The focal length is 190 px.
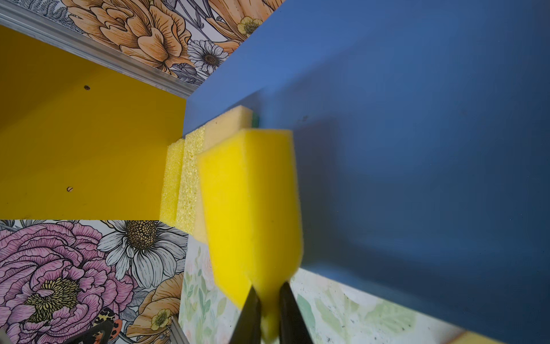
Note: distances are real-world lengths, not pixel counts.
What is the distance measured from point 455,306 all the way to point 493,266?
19 millimetres

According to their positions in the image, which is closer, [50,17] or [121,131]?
[121,131]

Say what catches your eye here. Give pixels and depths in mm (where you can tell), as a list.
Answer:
- blue board [417,119]: 85 mm
- bright yellow sponge [252,202]

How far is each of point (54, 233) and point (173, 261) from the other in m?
0.308

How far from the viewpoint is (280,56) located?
0.160 meters

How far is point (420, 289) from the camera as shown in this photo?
3.09 inches

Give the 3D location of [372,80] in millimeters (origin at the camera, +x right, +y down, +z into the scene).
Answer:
(54, -50, 102)

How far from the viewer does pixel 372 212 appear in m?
0.095

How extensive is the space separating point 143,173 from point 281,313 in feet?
1.010

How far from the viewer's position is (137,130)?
0.295 meters

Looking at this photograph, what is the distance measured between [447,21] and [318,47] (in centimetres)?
6.8

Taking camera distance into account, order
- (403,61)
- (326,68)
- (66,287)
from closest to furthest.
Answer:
(403,61), (326,68), (66,287)

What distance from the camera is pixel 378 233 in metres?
0.092

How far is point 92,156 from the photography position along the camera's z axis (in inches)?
10.27

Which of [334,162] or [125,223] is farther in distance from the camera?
[125,223]

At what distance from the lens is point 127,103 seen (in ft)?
0.941

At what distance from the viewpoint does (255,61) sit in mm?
189

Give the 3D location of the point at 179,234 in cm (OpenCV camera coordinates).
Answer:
(-31.6, 16.9, 67.2)
